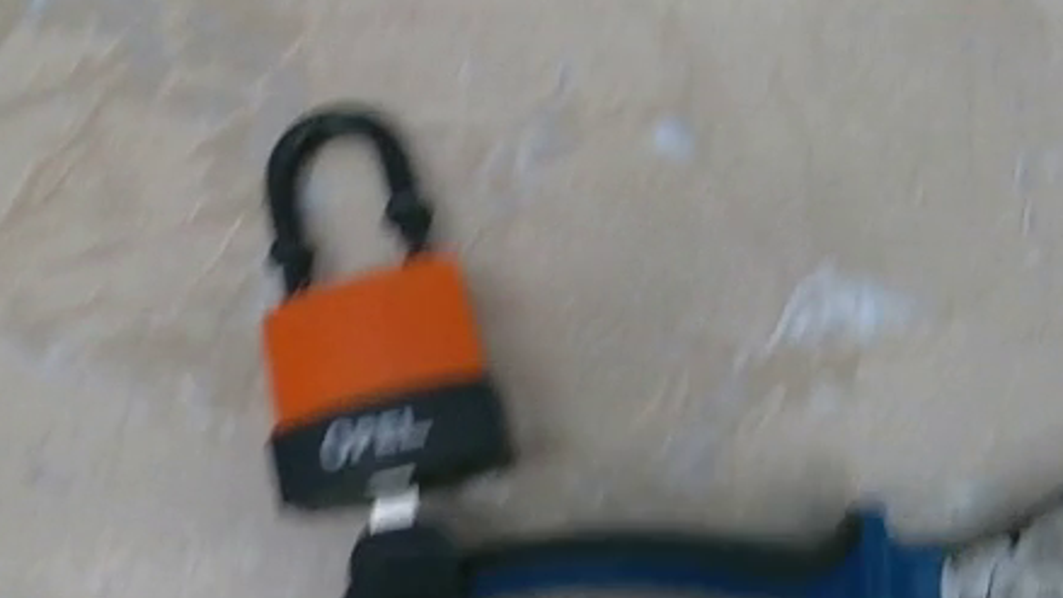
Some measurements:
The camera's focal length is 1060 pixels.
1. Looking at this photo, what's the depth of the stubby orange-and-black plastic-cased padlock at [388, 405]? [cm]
19.5
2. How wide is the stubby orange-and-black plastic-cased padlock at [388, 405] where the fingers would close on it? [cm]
4.0
